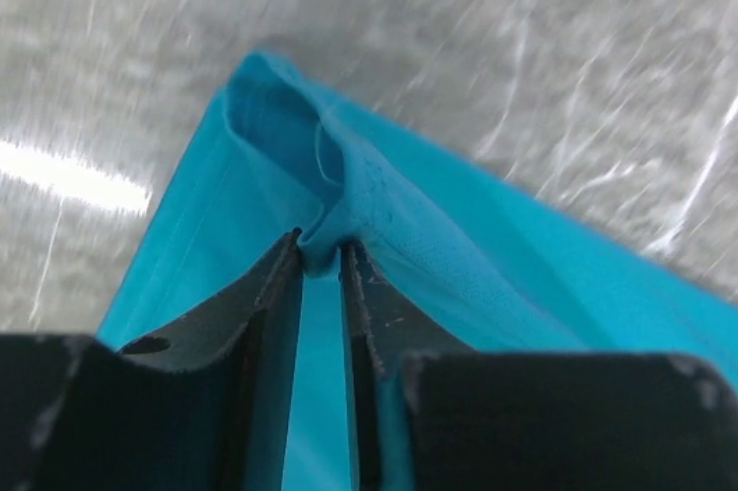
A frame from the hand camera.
Along the gripper's pointing direction, would the teal cloth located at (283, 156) lie beyond a 100mm advance? (Y/N)
=> N.
Left or right of the gripper: the teal cloth? Tell me briefly.
=> Left.
